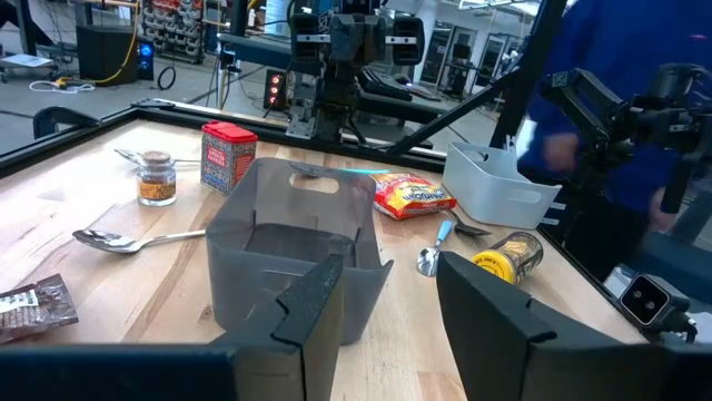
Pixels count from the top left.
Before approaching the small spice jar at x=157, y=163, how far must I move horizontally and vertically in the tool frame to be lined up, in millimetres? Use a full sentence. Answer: The gripper should go 239 millimetres to the left and 40 millimetres down.
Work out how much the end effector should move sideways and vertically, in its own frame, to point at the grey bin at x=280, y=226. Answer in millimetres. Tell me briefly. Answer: It's 105 millimetres to the left and 118 millimetres down.
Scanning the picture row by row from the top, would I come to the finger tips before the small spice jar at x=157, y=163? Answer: No.
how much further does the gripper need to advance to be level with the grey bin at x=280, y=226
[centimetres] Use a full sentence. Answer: Only counting the approach direction, the grey bin at x=280, y=226 is forward of the fingertip plane by 30.1 centimetres.
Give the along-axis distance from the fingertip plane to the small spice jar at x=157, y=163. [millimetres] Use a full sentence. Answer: Projected onto the approach axis, the distance from the fingertips to the small spice jar at x=157, y=163 comes to 299 millimetres.
